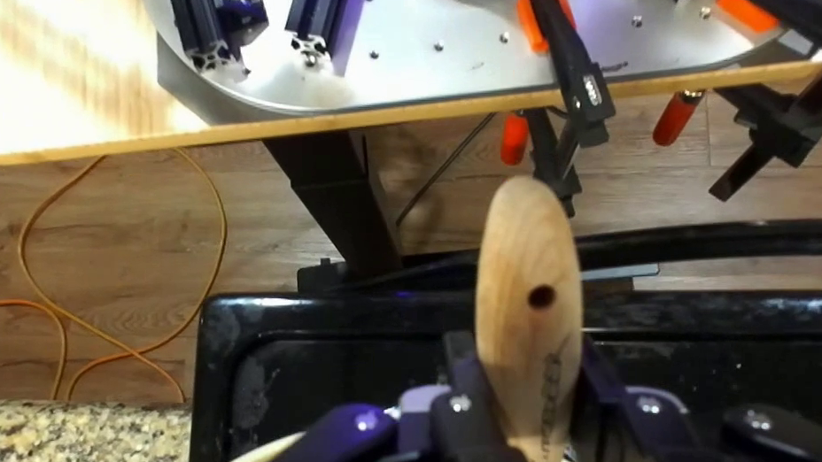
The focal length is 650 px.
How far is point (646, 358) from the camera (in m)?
0.34
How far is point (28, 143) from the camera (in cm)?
42.0
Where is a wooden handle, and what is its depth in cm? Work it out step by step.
Pixel: (529, 283)
Endpoints: (475, 335), (580, 338)
Size in the image = sqrt((580 - 475)^2 + (338 - 335)^2) = 105 px
Real size: about 2.3 cm
Depth = focal length * real size / size in the image = 650 * 2.3 / 105 = 14.2 cm
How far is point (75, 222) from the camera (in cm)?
137.0
